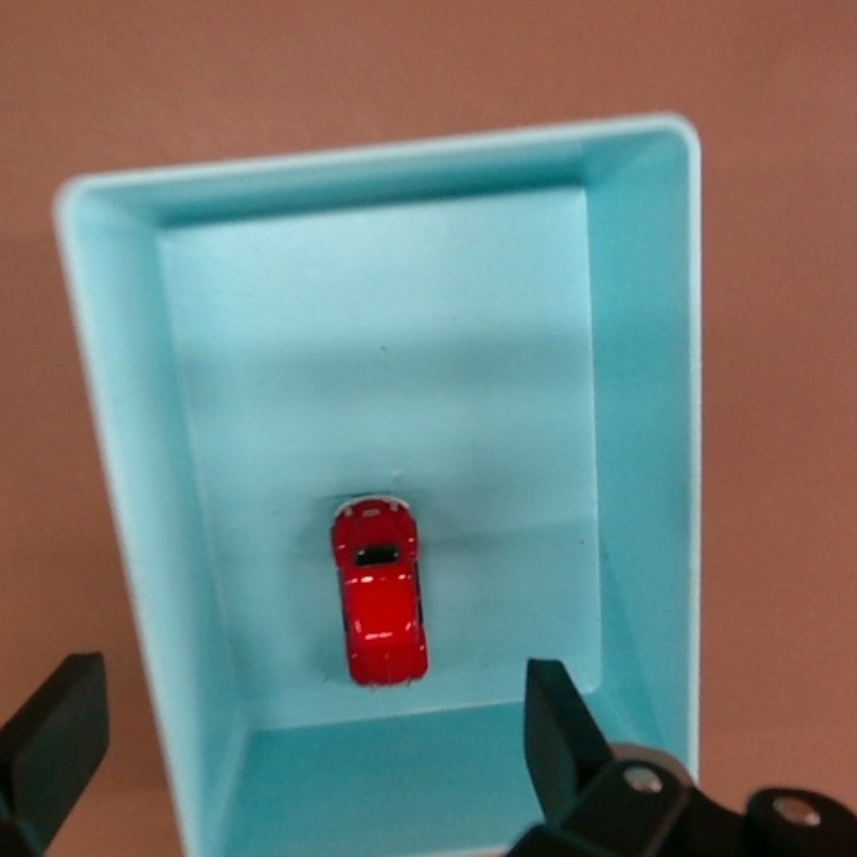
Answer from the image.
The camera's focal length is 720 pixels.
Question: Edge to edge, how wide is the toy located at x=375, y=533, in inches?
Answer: About 1.6 inches.

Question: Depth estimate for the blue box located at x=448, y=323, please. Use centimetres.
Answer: Close to 37.3 centimetres.

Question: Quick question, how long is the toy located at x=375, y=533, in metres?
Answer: It's about 0.099 metres long.

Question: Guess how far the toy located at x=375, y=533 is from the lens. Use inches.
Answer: Its depth is about 14.5 inches.

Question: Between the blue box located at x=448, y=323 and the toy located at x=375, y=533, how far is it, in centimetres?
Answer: 11.6 centimetres

